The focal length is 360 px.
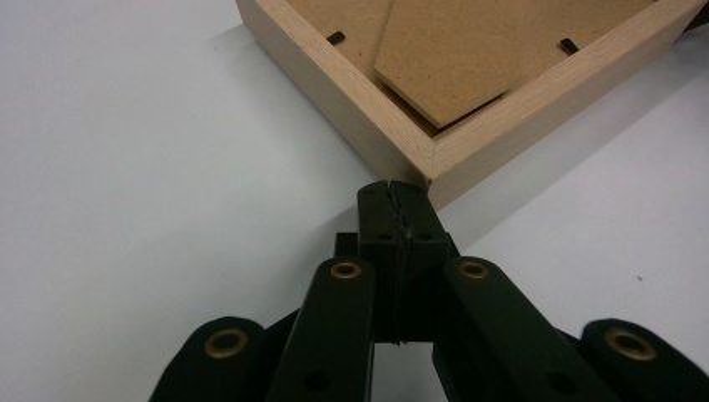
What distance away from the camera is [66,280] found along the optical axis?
113 mm

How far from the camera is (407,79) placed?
0.387ft

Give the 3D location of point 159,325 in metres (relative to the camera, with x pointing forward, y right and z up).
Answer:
(0.105, -0.056, -0.036)

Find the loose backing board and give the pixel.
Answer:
[475,57]

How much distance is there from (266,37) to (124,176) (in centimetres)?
7.3

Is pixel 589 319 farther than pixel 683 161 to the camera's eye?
No

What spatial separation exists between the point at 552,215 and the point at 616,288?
0.03 meters

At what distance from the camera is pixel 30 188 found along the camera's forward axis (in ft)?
0.43

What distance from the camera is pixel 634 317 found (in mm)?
98

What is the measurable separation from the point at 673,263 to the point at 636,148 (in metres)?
0.04

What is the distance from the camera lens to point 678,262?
0.345 feet

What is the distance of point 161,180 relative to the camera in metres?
0.13

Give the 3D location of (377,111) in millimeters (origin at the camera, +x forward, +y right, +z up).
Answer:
(93, 6, 23)

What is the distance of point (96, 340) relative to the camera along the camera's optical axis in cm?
10.3

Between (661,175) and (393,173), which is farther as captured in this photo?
(661,175)

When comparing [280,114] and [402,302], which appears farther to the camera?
[280,114]

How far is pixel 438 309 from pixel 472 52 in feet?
0.31

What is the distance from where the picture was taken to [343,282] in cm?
6.5
